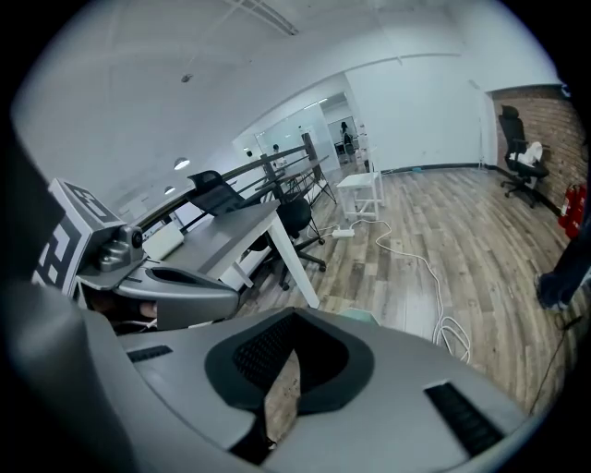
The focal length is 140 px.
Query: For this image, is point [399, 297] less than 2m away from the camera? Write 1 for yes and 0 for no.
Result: 1
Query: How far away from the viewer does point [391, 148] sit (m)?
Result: About 2.032m.
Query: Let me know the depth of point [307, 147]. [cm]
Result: About 261.1cm.
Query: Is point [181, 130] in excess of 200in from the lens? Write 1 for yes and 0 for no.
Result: 0
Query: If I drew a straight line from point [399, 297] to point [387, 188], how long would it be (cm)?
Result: About 178.4cm.
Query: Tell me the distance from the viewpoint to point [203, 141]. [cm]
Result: About 319.2cm.
